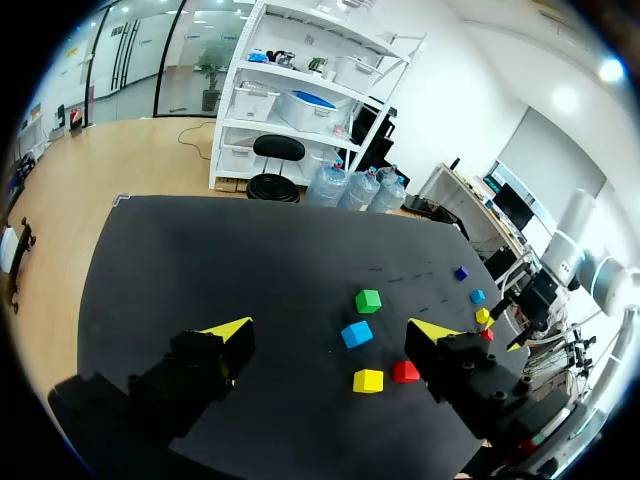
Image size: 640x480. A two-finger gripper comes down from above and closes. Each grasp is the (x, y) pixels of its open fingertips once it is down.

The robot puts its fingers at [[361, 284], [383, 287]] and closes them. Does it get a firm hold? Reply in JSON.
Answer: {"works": false, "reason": "misses"}

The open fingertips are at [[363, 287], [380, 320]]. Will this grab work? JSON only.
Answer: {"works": true}

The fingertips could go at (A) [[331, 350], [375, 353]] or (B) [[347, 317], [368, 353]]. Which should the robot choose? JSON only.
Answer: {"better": "B", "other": "slips"}

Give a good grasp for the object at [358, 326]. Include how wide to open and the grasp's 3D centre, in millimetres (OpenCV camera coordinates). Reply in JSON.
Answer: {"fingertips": [[330, 339], [374, 333]], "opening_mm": 80, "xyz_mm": [37, 139, 296]}

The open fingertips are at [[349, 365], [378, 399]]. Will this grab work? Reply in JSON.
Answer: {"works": true}

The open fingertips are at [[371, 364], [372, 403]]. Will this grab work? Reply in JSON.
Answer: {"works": true}

